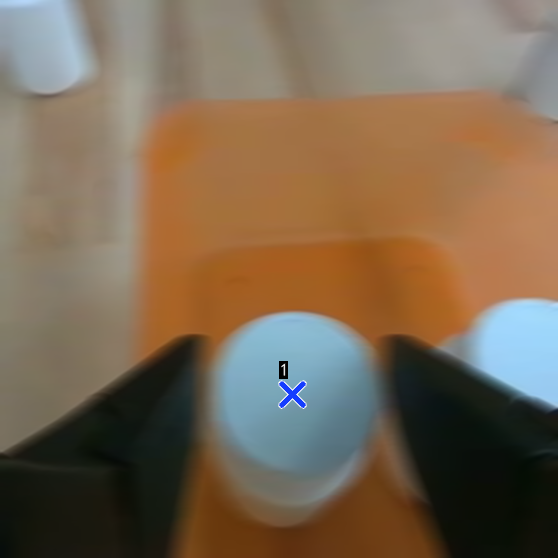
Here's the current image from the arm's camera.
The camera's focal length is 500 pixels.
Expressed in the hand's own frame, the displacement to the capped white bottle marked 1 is zero centimetres left, zero centimetres down and one centimetre back.
